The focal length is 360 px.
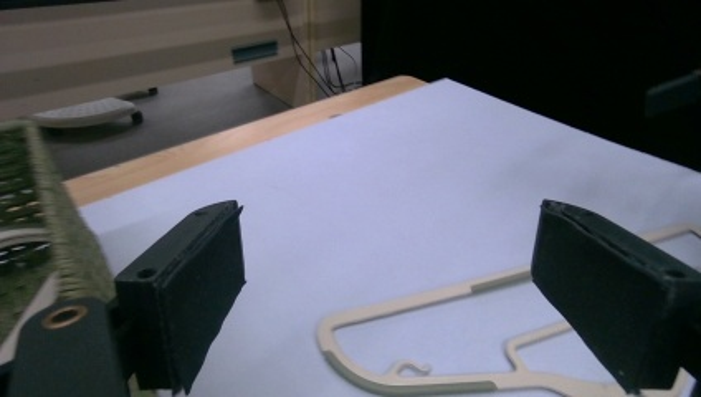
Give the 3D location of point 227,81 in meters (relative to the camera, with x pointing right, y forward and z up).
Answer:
(-0.757, 2.186, 0.714)

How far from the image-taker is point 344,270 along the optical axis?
1.062 ft

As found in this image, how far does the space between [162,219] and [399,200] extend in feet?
0.820

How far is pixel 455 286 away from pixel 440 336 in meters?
0.050

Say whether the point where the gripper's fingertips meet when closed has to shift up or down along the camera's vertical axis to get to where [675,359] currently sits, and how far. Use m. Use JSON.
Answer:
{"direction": "down", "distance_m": 0.021}

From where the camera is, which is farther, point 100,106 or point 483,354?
point 100,106

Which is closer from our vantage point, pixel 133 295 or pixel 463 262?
pixel 133 295

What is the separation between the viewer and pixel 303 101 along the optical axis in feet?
6.094

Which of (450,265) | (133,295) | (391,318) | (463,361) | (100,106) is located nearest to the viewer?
(133,295)

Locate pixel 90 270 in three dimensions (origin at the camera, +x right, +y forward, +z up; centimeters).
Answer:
(-15.1, 20.6, -4.1)

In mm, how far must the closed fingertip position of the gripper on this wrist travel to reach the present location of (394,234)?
251

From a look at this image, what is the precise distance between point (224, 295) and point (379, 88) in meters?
0.661

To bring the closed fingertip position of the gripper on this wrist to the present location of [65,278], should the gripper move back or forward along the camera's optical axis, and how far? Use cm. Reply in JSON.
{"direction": "forward", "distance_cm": 4.7}

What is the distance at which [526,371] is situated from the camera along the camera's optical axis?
0.835 feet

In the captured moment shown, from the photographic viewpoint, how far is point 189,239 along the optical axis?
0.076 meters

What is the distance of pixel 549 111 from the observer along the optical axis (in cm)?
103.2

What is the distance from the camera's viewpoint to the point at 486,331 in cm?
28.1

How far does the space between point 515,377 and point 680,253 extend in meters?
0.244

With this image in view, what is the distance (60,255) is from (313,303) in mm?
175

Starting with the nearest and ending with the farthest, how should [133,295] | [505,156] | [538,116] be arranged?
[133,295] < [505,156] < [538,116]

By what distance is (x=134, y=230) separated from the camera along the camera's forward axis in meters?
0.351

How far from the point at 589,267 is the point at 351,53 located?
2.154 meters

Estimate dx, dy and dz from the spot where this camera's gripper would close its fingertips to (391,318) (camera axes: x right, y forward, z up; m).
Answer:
(0.022, 0.173, -0.088)

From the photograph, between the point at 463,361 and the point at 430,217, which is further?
the point at 430,217

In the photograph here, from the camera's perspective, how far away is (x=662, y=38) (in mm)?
771

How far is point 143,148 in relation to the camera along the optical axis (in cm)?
158.1

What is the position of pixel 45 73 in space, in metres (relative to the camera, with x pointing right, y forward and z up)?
(-0.957, 1.114, 0.392)
